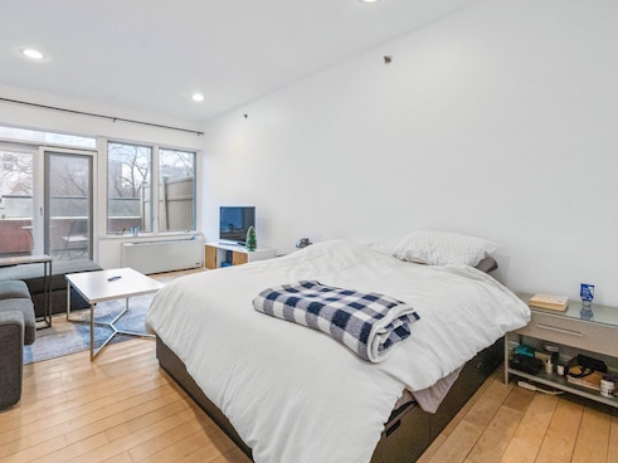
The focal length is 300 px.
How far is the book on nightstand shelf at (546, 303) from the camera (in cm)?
192.5
